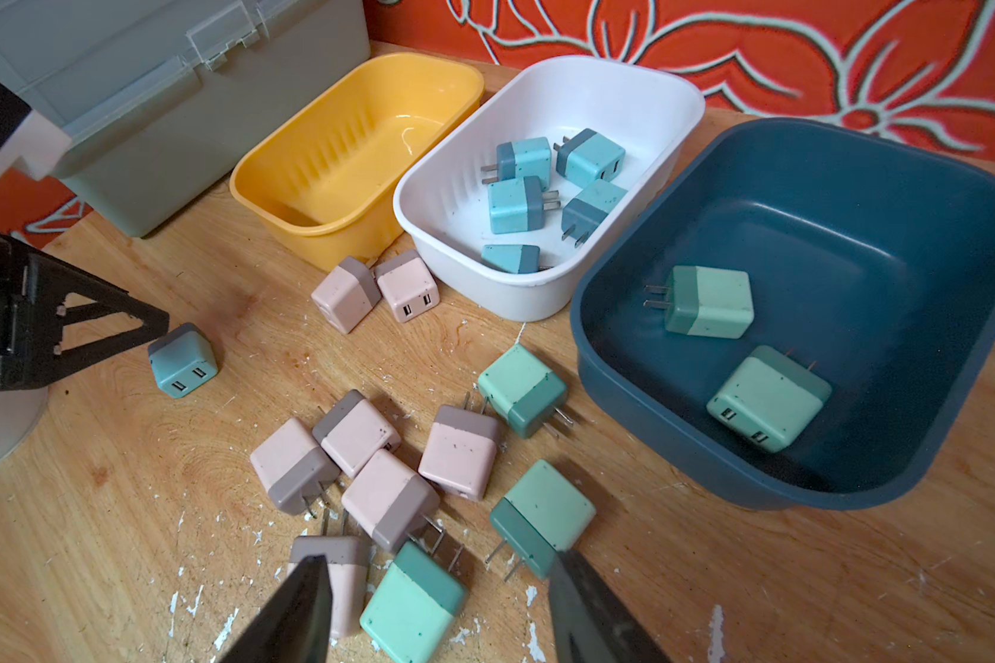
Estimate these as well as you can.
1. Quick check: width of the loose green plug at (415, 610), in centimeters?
4.1 cm
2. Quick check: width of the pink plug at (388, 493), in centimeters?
4.7 cm
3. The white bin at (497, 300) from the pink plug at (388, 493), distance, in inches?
5.6 in
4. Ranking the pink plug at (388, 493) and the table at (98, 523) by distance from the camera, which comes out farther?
the table
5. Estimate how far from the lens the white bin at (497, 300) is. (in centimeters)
28.7 cm
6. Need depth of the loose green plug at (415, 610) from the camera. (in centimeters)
20.5 cm
